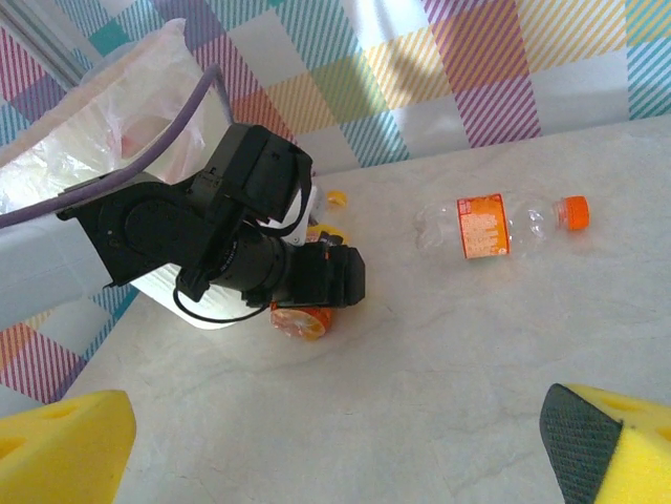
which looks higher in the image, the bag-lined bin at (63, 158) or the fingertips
In the image, the bag-lined bin at (63, 158) appears higher than the fingertips.
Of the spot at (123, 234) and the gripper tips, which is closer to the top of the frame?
The spot at (123, 234) is nearer the top of the frame than the gripper tips.
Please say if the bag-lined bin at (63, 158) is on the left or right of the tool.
Should be left.
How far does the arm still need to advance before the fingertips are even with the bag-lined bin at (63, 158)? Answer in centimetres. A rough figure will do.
Approximately 28 cm.
